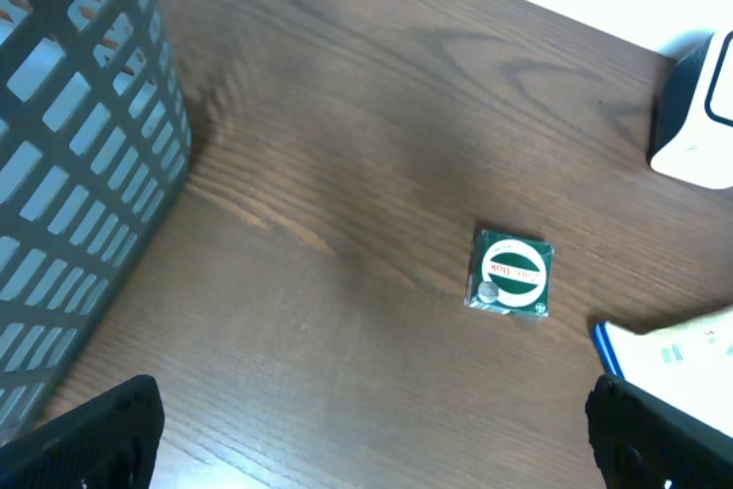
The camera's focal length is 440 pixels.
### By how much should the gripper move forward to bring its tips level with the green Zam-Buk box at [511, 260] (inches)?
Looks like 10.0 in.

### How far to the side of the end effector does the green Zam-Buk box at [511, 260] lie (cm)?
From here, 11.6 cm right.

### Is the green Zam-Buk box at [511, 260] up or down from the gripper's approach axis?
You'd move down.

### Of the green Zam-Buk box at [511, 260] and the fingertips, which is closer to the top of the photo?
The green Zam-Buk box at [511, 260] is nearer the top of the photo than the fingertips.

